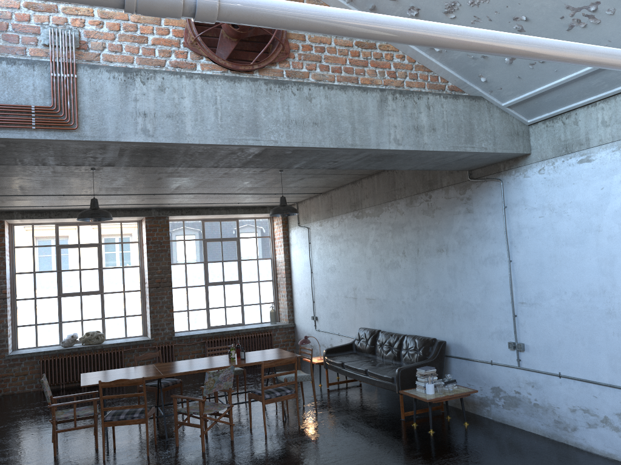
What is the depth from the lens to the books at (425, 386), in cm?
731.4
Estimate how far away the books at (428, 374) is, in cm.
733.5
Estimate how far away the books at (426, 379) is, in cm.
734.2
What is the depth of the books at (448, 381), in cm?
738.2
